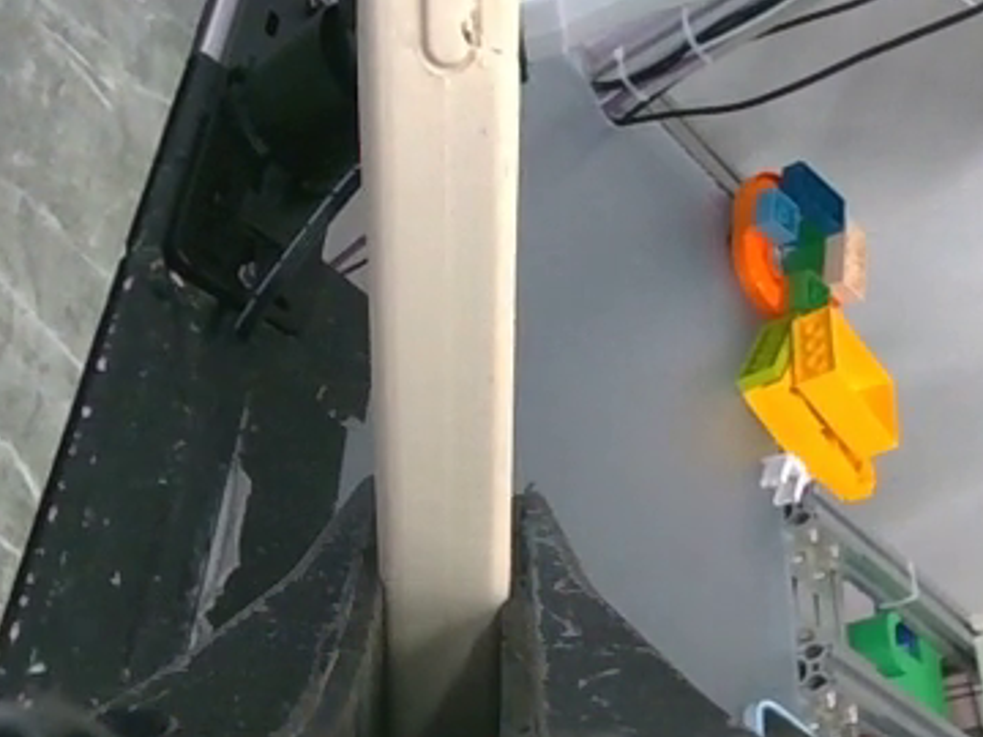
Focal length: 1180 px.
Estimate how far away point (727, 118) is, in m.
1.001
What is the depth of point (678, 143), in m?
0.921
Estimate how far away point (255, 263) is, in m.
0.487
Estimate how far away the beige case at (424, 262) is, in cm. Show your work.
Physical size ≈ 1.2 cm
Edge pixels: (372, 264), (511, 261)
Size in pixels = √((511 - 372)² + (264 - 261)²) = 139 px
Depth = focal length × physical size / size in pixels = 1180 × 1.2 / 139 = 10.2 cm
